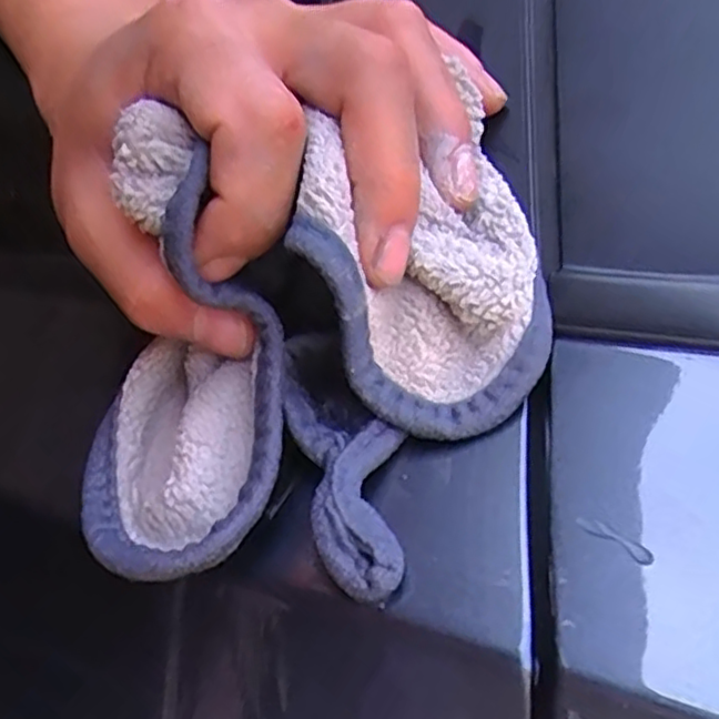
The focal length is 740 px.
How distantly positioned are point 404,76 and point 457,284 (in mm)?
53

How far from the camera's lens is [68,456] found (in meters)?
0.489

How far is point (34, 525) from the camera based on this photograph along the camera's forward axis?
48.7cm

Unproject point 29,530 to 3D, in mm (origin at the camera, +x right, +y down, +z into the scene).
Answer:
(-218, 113, 487)

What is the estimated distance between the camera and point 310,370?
202 mm

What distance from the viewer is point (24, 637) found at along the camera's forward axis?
0.473m

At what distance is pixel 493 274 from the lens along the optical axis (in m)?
0.189

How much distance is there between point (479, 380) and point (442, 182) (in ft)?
0.179

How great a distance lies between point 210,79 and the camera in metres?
0.176

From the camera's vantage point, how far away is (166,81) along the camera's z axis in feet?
0.612

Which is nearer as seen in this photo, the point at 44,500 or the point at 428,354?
the point at 428,354

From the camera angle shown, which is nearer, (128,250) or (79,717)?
(128,250)

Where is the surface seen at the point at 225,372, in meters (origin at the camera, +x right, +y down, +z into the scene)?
(-0.037, 0.004, 0.206)

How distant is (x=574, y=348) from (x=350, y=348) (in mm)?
60

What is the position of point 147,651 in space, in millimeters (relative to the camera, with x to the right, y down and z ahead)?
(-133, 183, 461)

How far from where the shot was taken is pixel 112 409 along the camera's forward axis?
0.711 feet

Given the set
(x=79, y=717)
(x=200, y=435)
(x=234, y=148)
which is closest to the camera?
(x=234, y=148)

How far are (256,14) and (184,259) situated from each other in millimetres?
72

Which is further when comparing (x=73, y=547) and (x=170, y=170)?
(x=73, y=547)

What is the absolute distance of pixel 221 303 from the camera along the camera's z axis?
0.617 ft

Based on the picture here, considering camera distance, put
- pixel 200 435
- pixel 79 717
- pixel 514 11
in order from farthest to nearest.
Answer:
1. pixel 79 717
2. pixel 514 11
3. pixel 200 435

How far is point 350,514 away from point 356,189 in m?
0.079

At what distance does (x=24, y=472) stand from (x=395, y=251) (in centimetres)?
39.8
